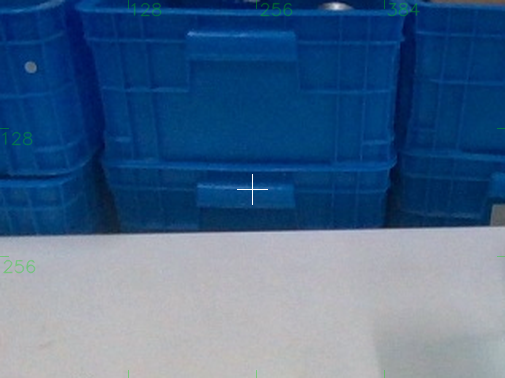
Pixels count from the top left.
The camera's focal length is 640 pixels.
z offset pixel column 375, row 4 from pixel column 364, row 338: 29.4 cm
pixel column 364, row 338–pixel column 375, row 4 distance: 45.3 cm
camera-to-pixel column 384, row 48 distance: 62.0 cm
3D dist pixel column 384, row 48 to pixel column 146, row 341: 34.9 cm
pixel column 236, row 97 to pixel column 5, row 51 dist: 20.9 cm
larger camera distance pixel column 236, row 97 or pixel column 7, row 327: pixel column 236, row 97
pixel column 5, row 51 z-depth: 60.3 cm
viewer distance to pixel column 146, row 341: 50.6 cm
